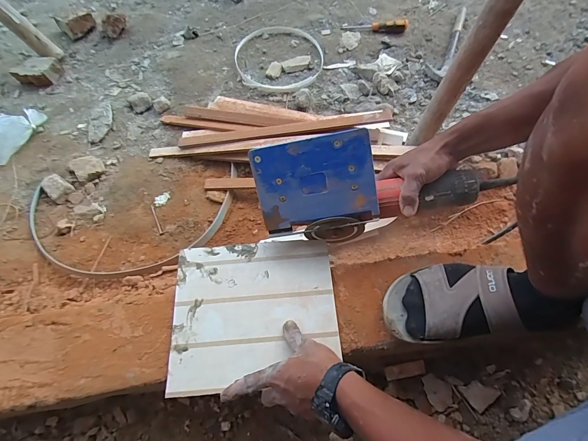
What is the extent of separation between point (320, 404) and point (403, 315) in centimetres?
19.7

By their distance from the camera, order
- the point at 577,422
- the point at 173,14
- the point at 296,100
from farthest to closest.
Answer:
the point at 173,14, the point at 296,100, the point at 577,422

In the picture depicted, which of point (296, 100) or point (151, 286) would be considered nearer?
point (151, 286)

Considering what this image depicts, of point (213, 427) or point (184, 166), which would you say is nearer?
point (213, 427)

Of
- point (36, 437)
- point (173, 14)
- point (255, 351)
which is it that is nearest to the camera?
point (255, 351)

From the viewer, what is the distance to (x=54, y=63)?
2.941 feet

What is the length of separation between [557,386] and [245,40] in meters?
1.096

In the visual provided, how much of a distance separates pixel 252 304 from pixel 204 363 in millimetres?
106

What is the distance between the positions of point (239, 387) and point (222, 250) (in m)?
0.211

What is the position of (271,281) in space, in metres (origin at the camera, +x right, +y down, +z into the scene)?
(-0.036, 0.098, 0.512)

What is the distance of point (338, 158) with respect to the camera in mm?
462

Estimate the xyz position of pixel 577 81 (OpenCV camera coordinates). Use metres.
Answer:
(0.157, -0.077, 0.177)

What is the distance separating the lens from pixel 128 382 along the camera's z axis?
0.462 metres

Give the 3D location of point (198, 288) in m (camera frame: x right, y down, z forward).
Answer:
(-0.153, 0.109, 0.508)

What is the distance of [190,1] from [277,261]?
100.3cm

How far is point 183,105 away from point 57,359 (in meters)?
0.642

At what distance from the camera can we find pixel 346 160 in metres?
0.462

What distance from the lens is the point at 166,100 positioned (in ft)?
2.846

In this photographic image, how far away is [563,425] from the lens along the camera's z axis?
1.041ft

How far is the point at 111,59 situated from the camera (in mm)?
945

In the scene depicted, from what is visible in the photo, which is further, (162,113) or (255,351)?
(162,113)

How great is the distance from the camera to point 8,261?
66.7 centimetres

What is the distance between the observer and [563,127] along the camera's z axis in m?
0.190
